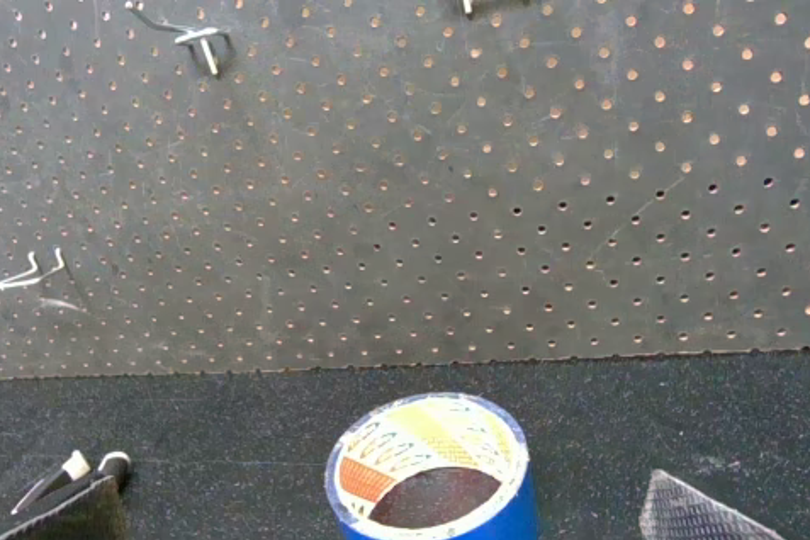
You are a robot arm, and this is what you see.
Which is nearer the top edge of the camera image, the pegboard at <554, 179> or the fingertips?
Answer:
The pegboard at <554, 179> is nearer the top of the camera image than the fingertips.
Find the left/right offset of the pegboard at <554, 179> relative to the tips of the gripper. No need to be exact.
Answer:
Probably 92 mm right.
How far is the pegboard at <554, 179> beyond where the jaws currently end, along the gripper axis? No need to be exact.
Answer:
Something like 241 mm.
